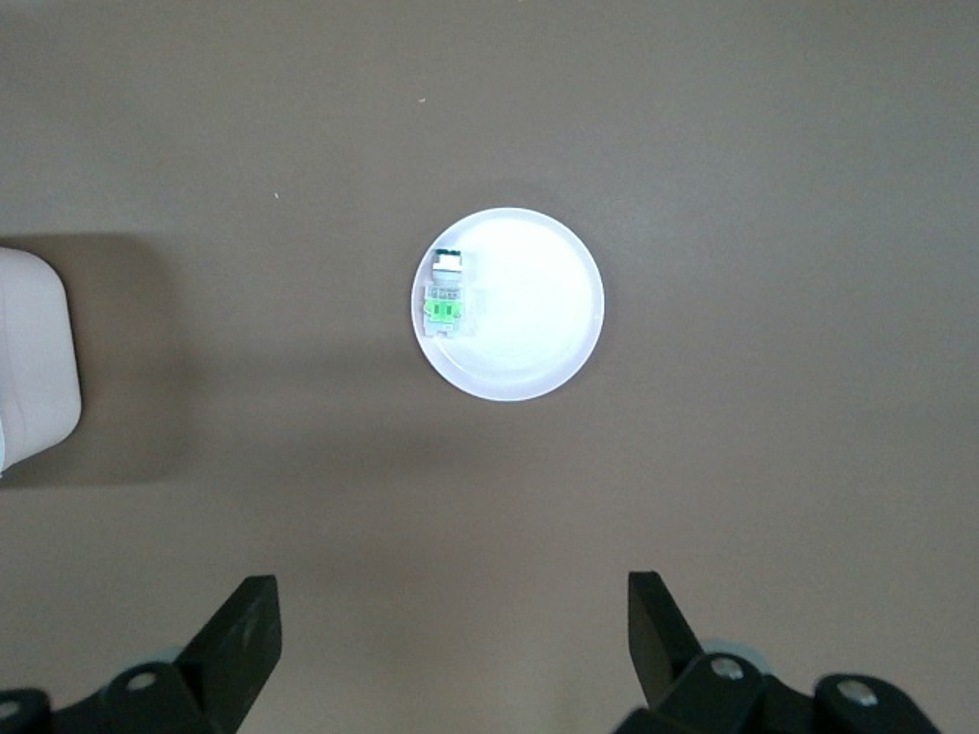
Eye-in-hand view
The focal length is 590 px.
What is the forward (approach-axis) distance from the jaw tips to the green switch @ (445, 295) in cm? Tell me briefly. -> About 40.6 cm, forward only.
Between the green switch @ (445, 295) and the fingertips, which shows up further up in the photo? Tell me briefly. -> The green switch @ (445, 295) is further up in the photo.
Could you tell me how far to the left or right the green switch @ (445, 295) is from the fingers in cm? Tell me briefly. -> Best guess: 3.0 cm to the left.
